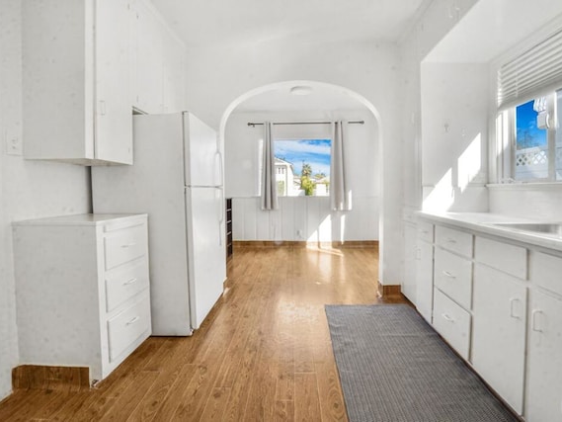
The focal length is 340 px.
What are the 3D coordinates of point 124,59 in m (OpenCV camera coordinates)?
(-1.08, -1.05, 2.39)

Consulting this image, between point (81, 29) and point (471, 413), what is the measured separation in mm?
2827

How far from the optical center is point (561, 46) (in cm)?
205

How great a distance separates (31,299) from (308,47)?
9.99 feet

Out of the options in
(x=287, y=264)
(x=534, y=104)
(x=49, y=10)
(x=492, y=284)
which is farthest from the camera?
(x=287, y=264)

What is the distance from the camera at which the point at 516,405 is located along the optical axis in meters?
1.43

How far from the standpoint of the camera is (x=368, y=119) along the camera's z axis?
6.24 m

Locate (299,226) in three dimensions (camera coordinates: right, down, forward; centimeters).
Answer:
(36, 30, 641)

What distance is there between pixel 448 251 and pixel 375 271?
235 centimetres

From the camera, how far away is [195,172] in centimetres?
256

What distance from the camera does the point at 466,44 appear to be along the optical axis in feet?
8.23

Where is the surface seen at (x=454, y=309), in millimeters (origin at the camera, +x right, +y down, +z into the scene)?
(1071, 608, 2046)

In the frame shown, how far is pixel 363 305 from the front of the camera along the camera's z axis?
10.1ft

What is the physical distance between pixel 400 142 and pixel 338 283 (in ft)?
5.56

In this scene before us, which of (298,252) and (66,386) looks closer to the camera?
(66,386)

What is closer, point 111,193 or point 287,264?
point 111,193

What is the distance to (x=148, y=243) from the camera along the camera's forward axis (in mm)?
2489

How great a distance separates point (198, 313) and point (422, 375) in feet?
5.19

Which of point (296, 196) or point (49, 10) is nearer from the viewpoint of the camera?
point (49, 10)

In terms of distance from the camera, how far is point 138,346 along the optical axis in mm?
2367

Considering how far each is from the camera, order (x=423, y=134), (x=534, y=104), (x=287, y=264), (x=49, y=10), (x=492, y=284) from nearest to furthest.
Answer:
(x=492, y=284) < (x=49, y=10) < (x=534, y=104) < (x=423, y=134) < (x=287, y=264)

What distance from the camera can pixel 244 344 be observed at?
2348 mm

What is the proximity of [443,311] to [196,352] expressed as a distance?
5.47 feet
